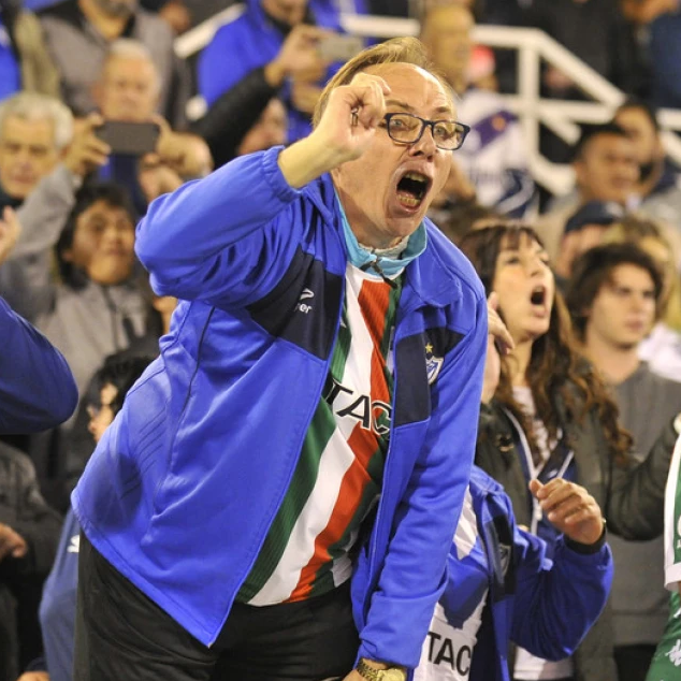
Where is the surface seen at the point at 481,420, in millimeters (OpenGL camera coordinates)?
(351, -199, -6951)

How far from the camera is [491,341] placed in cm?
636

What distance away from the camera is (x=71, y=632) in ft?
22.3

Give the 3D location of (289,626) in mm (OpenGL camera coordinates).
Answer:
(-92, -517, -5054)

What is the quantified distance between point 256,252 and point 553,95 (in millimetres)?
12644

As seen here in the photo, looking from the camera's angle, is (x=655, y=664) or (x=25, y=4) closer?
(x=655, y=664)

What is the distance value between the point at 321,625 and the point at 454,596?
985 millimetres

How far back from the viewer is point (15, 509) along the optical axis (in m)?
7.92

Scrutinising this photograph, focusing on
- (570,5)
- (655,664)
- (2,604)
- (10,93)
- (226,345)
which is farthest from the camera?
(570,5)

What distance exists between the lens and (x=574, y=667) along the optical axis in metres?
7.19

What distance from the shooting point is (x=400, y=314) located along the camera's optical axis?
494 cm

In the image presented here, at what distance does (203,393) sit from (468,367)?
2.01 ft

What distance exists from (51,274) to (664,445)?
11.2 ft

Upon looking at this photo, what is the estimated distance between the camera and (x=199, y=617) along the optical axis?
15.8 ft

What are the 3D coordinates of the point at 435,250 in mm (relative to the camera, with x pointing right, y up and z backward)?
(175, 165, -5154)

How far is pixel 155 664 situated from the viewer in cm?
490

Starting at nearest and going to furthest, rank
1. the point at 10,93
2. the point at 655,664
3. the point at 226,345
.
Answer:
the point at 226,345 < the point at 655,664 < the point at 10,93

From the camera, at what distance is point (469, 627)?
6131 millimetres

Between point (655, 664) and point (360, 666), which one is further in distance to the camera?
point (655, 664)

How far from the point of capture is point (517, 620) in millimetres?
6541

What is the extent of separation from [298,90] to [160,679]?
24.3ft

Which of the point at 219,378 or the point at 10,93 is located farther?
the point at 10,93

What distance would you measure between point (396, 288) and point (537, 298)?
7.92ft
